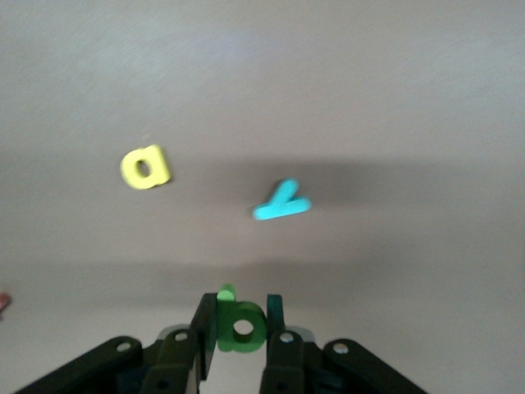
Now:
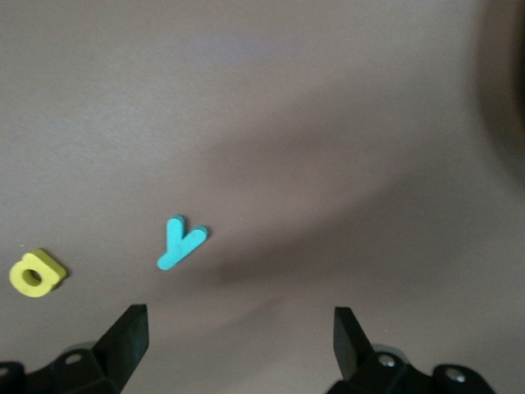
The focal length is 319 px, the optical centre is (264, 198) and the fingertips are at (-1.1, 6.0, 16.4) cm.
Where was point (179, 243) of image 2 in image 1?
[284, 202]
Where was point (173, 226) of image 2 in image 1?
[287, 186]
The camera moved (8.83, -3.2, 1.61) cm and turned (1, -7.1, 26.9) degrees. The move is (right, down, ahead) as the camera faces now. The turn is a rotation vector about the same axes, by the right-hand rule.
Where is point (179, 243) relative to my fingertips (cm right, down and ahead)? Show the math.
Match in image 1: (284, 202)
Lens distortion: small
With the camera's turn undone = (284, 202) rotated by (-1, 7.1, -26.9) degrees = (324, 189)
Shift in x = 324 − 179 = 145 px
Pixels from centre = 324 − 264 = 60 px
Depth = (focal length × move right − pixels from centre × move ahead) / shift = (319 × 8.83 − 60 × 1.61) / 145 = (2816.77 − 96.6) / 145 = 2720.17 / 145 = 18.8 cm
Right of the camera = (x − centre x) × depth / focal length = (179 − 264) × 18.8 / 319 = -5.0 cm
Down from the camera = (y − centre y) × depth / focal length = (243 − 198) × 18.8 / 319 = 2.7 cm
From the fingertips = (right, down, depth) − fingertips = (-5.0, 2.7, 18.8) − (-1.1, 6.0, 16.4) = (-3.9, -3.3, 2.4) cm
If I closed now, would that point be between the fingertips? no
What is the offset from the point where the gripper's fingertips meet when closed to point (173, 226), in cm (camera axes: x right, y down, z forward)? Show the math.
Match in image 1: (287, 186)
Lens distortion: small
With the camera's turn undone = (287, 186) rotated by (-1, 7.1, -26.9) degrees = (319, 173)
Shift in x = 319 − 173 = 146 px
Pixels from centre = 319 − 264 = 55 px
Depth = (focal length × move right − pixels from centre × move ahead) / shift = (319 × 8.83 − 55 × 1.61) / 146 = (2816.77 − 88.55) / 146 = 2728.22 / 146 = 18.7 cm
Right of the camera = (x − centre x) × depth / focal length = (173 − 264) × 18.7 / 319 = -5.3 cm
Down from the camera = (y − centre y) × depth / focal length = (226 − 198) × 18.7 / 319 = 1.6 cm
From the fingertips = (right, down, depth) − fingertips = (-5.3, 1.6, 18.7) − (-1.1, 6.0, 16.4) = (-4.2, -4.4, 2.3) cm
If I closed now, would that point be between the fingertips? no
